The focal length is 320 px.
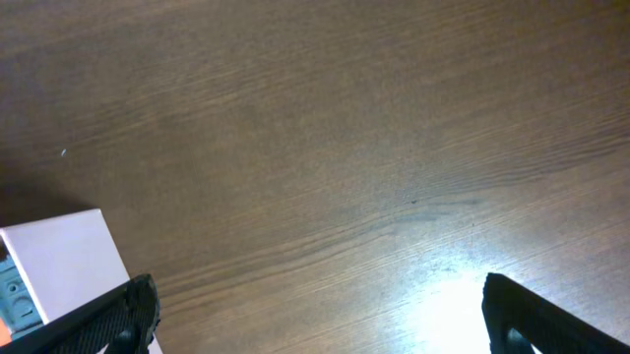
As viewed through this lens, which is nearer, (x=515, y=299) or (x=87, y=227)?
(x=515, y=299)

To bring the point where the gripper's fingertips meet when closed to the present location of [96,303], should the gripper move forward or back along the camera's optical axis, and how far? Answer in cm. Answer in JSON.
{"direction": "back", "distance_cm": 2.2}

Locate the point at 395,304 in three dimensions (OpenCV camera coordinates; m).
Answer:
(0.084, 0.131, 0.323)

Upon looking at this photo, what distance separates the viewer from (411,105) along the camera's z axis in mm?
323

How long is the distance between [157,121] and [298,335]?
0.247 meters

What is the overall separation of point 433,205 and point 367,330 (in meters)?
0.144

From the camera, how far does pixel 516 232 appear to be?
336 millimetres

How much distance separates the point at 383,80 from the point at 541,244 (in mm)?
245

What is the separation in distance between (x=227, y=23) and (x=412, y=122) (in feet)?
0.675

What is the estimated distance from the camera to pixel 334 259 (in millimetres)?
316

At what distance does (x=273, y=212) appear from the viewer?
12.19 inches

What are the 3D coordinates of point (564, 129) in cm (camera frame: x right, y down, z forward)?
(27.2, -5.0, 34.1)

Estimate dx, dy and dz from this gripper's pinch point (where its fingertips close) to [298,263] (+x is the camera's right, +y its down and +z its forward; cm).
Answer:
(-1.3, 5.1, 21.8)

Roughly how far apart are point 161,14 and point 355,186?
0.811 ft

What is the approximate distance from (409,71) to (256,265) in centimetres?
24.7

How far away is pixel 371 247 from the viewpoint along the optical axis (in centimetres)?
32.0

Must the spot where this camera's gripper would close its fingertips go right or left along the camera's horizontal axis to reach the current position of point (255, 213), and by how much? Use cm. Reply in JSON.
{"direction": "left", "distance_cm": 5.4}

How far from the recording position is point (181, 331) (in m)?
0.302

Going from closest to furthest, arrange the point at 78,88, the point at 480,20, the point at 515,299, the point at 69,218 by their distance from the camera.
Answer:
the point at 515,299 → the point at 69,218 → the point at 78,88 → the point at 480,20

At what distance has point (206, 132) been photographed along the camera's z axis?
303mm

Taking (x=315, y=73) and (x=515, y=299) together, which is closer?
(x=515, y=299)

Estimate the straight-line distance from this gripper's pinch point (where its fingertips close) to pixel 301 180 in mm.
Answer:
220

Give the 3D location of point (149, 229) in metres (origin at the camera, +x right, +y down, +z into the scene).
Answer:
(-0.153, 0.051, 0.298)

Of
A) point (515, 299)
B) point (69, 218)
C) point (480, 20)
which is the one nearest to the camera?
point (515, 299)

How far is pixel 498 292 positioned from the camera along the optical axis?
0.285 ft

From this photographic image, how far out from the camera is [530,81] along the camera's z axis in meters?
0.336
